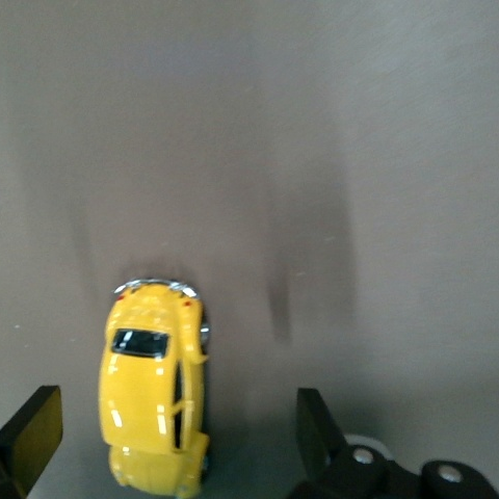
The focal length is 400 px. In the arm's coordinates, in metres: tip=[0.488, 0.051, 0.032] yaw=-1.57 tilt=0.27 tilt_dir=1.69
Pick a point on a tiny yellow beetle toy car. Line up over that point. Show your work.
Tiny yellow beetle toy car: at (156, 390)
Going straight down, the gripper lands at: (194, 379)
Error right in the picture ≈ -0.013 m
Error up in the picture ≈ 0.000 m
Picture right, in the arm's axes = (cos(yaw), sin(yaw)) = (cos(-1.57), sin(-1.57)) = (0.001, -1.000)
Picture up, in the arm's axes = (-sin(yaw), cos(yaw)) = (1.000, 0.001)
Move = error right × picture right + error up × picture up = -0.013 × (0.001, -1.000) + 0.000 × (1.000, 0.001) = (0.000, 0.013) m
Goal = tip + move = (0.488, 0.051) + (0.000, 0.013) = (0.488, 0.064) m
Distance to move = √(0.000² + 0.013²) = 0.013 m
Lined up before the move (within 0.02 m)? 0.013 < 0.02, so yes
